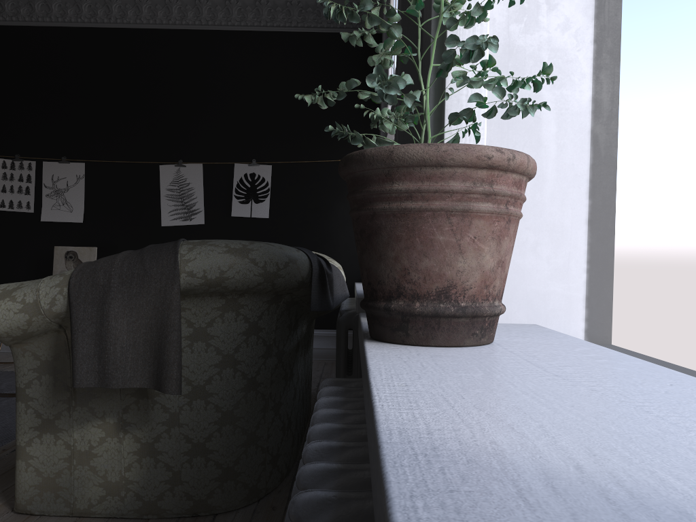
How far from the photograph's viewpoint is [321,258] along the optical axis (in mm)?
2766

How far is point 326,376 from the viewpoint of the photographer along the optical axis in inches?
219

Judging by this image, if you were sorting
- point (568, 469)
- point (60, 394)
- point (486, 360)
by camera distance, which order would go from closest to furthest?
point (568, 469), point (486, 360), point (60, 394)

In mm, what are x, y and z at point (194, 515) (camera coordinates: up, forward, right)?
(-991, 2462, -629)

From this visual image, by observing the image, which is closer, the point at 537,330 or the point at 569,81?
the point at 537,330

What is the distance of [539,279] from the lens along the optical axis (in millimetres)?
1521

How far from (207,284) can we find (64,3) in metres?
5.67

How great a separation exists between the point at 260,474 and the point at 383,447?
91.9 inches

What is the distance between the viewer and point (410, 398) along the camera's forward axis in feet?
2.12

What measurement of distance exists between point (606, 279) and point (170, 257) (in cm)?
148

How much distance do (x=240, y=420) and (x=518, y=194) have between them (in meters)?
1.82

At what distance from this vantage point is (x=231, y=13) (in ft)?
21.0

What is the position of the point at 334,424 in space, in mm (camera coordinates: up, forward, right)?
(-222, 885, -19)

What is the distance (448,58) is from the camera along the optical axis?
1051mm

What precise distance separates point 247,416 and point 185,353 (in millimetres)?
388

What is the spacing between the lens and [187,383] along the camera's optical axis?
243cm

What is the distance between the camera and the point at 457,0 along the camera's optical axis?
1.22 meters

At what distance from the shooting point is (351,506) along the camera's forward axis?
61 centimetres

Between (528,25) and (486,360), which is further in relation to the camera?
(528,25)

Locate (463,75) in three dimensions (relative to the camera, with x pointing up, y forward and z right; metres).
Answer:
(0.39, 1.19, 0.23)

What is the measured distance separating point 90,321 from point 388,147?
62.1 inches

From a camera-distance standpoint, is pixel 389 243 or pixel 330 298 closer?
pixel 389 243

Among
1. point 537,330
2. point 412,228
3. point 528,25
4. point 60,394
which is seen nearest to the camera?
point 412,228
